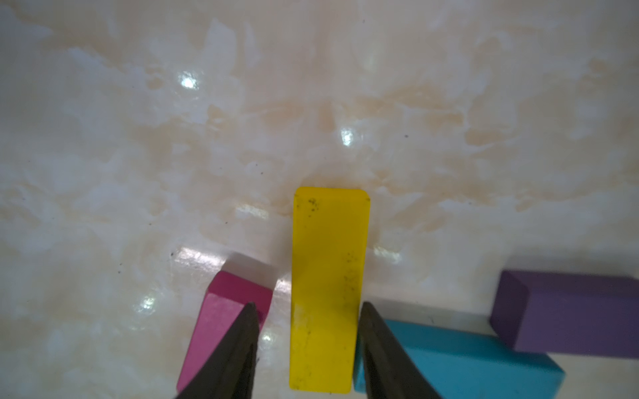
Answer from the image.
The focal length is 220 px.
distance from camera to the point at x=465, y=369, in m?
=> 0.102m.
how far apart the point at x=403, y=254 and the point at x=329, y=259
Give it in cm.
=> 4.0cm.
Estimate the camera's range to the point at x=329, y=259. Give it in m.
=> 0.089m.
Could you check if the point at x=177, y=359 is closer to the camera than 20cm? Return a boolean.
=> True
